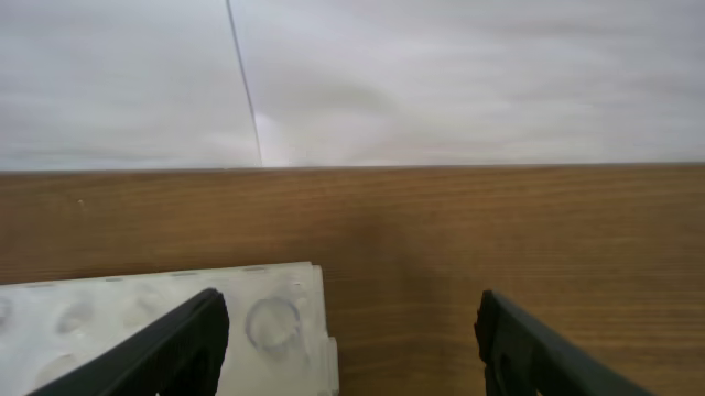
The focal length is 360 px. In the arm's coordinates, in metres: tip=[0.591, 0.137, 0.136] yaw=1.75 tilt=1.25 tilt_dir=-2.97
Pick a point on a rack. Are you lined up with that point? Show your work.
Rack: pixel (297, 341)
Where the gripper would land if lowered straight down: below the image
Offset right in the image ≈ -0.021 m
Offset up in the image ≈ 0.013 m
Image right, in the arm's axes = (cos(yaw), sin(yaw)) = (cos(1.75), sin(1.75)) = (-0.178, 0.984)
Image up, in the arm's axes = (-sin(yaw), cos(yaw)) = (-0.984, -0.178)
Move = offset right · image right + offset up · image up = -0.021 · (-0.178, 0.984) + 0.013 · (-0.984, -0.178) = (-0.009, -0.023) m
Target = tip + move = (0.591, 0.137) + (-0.009, -0.023) = (0.582, 0.114) m
Distance to move = √((-0.009)² + (-0.023)²) = 0.025 m
Lined up (within 0.02 m)? 0.025 ≥ 0.02, so no
